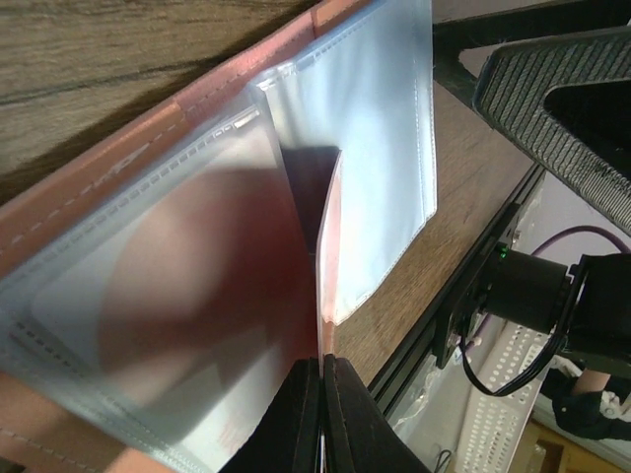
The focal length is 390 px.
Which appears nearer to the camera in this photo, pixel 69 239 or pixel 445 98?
pixel 69 239

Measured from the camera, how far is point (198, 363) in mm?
92

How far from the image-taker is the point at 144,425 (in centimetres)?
8.5

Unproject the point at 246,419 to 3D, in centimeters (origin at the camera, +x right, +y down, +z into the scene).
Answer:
(-2.2, 5.5, 11.7)

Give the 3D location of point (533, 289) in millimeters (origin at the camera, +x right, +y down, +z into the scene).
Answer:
(176, 41, 315)

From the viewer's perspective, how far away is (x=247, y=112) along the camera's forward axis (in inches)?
3.16

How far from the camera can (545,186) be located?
59.0 cm

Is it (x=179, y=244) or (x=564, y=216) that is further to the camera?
(x=564, y=216)

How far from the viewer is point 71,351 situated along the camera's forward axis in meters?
0.066

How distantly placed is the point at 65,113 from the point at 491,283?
337 millimetres

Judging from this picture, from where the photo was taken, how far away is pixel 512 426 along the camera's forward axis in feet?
1.876

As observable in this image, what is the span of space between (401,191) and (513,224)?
29.9 centimetres

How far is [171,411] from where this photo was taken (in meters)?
0.090

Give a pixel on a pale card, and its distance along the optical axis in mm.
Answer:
(327,246), 114 mm

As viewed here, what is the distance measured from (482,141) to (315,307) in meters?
0.192

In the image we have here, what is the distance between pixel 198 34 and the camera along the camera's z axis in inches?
2.88

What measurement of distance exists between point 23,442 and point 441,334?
27.3cm

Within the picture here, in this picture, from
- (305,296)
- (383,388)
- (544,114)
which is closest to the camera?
(544,114)
